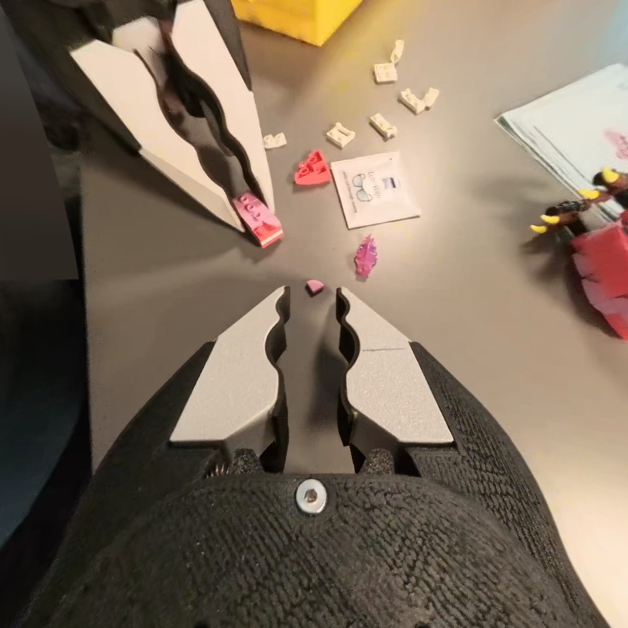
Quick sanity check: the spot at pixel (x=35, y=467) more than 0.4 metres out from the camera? No
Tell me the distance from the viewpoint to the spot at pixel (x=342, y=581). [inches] Roughly 1.6 inches.
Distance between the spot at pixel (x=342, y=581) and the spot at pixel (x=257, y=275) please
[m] Roughly 0.146 metres in a straight line.
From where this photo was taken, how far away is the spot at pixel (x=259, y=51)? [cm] 23.5 centimetres.
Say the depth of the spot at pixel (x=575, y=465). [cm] It's roughly 12.9 centimetres from the lens.
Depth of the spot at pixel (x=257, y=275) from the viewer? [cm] Looks like 16.5 centimetres.
